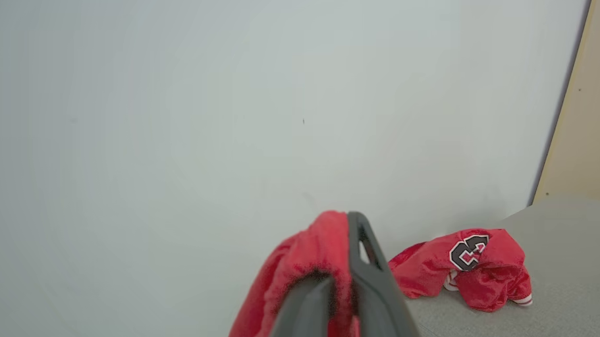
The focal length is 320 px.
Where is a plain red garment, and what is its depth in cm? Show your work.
Location: (469, 260)
Edge pixels: (453, 233), (464, 300)
Size in pixels = sqrt((464 - 453)**2 + (300 - 233)**2) = 68 px
Real size ~ 11.6 cm
Depth = focal length * real size / size in pixels = 320 * 11.6 / 68 = 54.6 cm
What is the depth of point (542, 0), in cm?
105.7
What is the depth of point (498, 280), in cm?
50.3
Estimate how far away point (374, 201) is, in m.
0.850
